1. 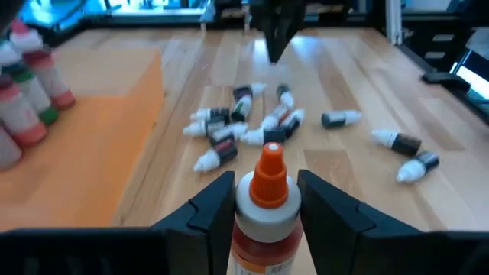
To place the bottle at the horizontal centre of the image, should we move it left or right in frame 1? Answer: left
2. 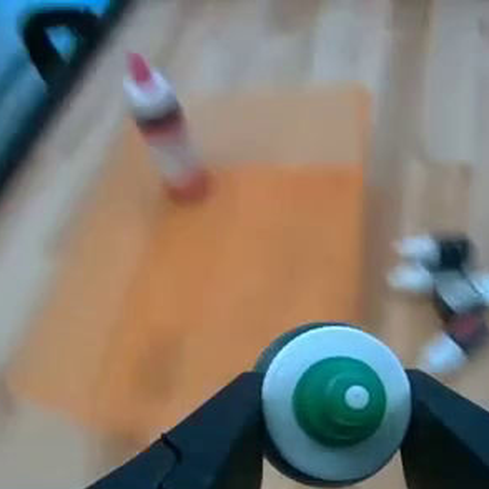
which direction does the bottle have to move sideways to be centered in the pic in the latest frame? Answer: right
